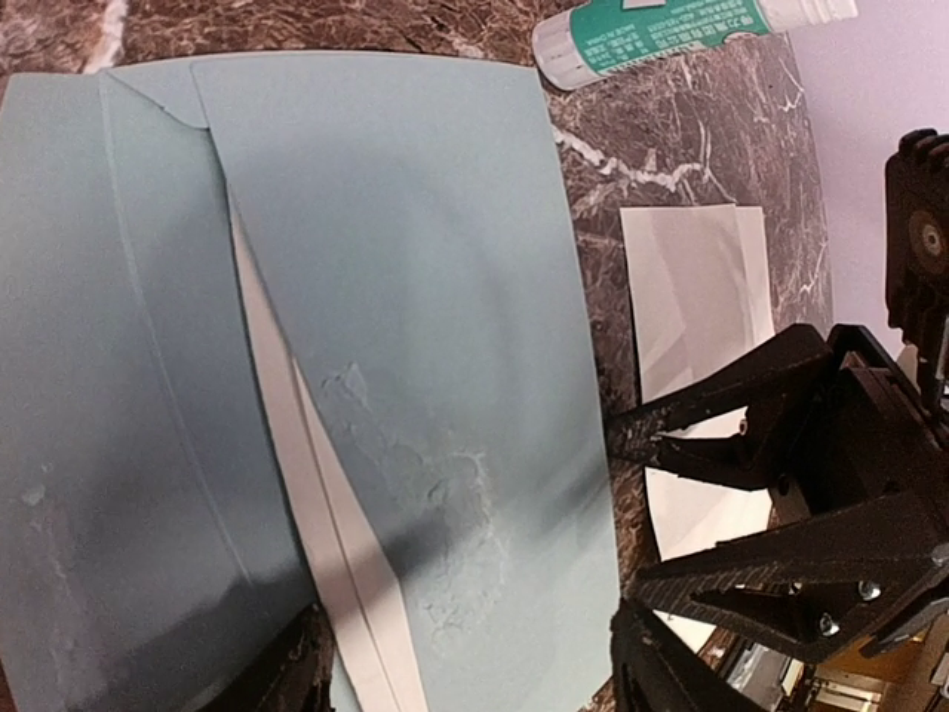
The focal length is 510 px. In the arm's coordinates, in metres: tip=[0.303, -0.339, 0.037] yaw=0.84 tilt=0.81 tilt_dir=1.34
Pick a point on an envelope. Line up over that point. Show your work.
Envelope: at (390, 186)
Going straight down, the gripper lands at: (409, 589)
Gap right in the picture ≈ -0.002 m
Gap up in the picture ≈ 0.089 m
Picture right, in the arm's axes = (cos(yaw), sin(yaw)) = (cos(0.84), sin(0.84)) = (0.667, 0.745)
Picture up, in the arm's axes = (-sin(yaw), cos(yaw)) = (-0.745, 0.667)
Move = gap right * picture right + gap up * picture up = -0.002 * (0.667, 0.745) + 0.089 * (-0.745, 0.667) = (-0.068, 0.058) m
Target = tip + move = (0.303, -0.339) + (-0.068, 0.058) = (0.235, -0.281) m
Length of the move = sqrt((-0.068)^2 + 0.058^2) = 0.089 m
Lined up before moving (within 0.02 m)? 0.089 >= 0.02, so no
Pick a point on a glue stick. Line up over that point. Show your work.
Glue stick: at (595, 40)
Going straight down, the gripper lands at: (409, 589)
Gap right in the picture ≈ 0.047 m
Gap up in the picture ≈ 0.136 m
Picture right, in the arm's axes = (cos(yaw), sin(yaw)) = (cos(0.84), sin(0.84)) = (0.667, 0.745)
Picture up, in the arm's axes = (-sin(yaw), cos(yaw)) = (-0.745, 0.667)
Move = gap right * picture right + gap up * picture up = 0.047 * (0.667, 0.745) + 0.136 * (-0.745, 0.667) = (-0.070, 0.126) m
Target = tip + move = (0.303, -0.339) + (-0.070, 0.126) = (0.233, -0.213) m
Length of the move = sqrt((-0.070)^2 + 0.126^2) = 0.144 m
Lined up before moving (within 0.02 m)? 0.144 >= 0.02, so no
